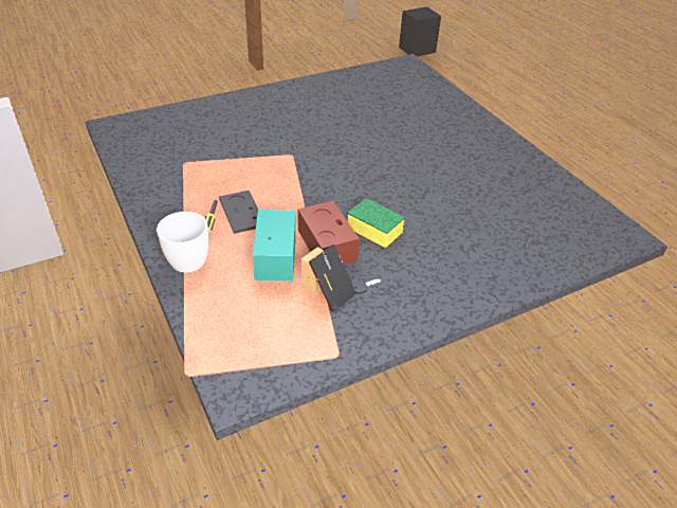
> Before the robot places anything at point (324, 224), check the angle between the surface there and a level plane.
3°
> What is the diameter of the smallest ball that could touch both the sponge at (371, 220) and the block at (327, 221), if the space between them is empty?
2.1 cm
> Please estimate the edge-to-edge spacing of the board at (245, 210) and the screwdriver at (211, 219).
0.7 cm
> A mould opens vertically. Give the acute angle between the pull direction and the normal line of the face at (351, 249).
90°
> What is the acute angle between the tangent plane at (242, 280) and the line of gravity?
90°
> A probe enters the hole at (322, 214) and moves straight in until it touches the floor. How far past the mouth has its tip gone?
0.3 cm
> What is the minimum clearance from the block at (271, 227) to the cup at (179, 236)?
8.3 cm
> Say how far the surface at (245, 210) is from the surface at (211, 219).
7.9 cm
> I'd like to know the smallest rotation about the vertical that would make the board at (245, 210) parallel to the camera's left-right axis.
68°
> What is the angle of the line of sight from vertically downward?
47°
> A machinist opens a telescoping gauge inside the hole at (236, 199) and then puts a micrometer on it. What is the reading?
3.3 cm
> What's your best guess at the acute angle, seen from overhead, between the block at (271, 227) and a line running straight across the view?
89°
